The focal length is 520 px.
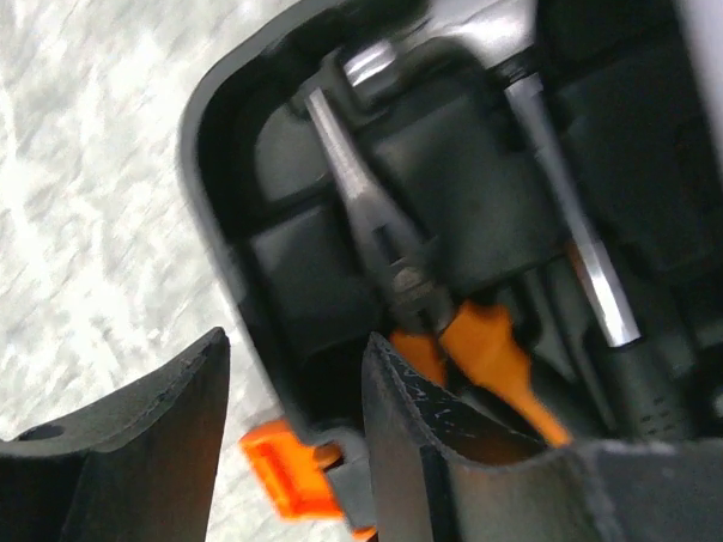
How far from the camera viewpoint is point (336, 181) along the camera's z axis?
14.6 cm

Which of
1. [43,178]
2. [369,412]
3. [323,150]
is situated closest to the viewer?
[369,412]

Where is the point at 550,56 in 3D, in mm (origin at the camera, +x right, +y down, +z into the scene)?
(46, -52, 131)

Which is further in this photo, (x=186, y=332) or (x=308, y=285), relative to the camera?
(x=186, y=332)

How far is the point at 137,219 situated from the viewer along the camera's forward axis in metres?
0.173

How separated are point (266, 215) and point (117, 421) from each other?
0.087 meters

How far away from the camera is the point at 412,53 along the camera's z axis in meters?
0.128

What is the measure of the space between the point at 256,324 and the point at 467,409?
70mm

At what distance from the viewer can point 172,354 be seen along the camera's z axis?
184mm

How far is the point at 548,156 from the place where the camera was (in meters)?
0.138

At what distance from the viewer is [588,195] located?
14.2 cm

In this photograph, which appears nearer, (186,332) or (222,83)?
(222,83)

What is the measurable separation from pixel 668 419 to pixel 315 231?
11.4 centimetres

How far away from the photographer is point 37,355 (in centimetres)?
19.1

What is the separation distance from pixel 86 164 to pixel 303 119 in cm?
8.0

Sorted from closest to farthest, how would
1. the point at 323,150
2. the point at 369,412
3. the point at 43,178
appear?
1. the point at 369,412
2. the point at 323,150
3. the point at 43,178

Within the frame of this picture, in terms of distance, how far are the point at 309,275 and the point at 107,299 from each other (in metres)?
0.086

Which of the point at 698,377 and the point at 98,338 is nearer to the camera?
the point at 698,377

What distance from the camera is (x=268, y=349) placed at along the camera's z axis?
0.468 ft

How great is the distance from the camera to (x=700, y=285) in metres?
0.150

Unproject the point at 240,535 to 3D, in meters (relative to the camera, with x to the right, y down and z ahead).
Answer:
(-0.049, 0.107, 0.202)

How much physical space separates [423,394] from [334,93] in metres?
0.083

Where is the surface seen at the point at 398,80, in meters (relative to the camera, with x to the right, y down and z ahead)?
(0.009, -0.048, 0.132)
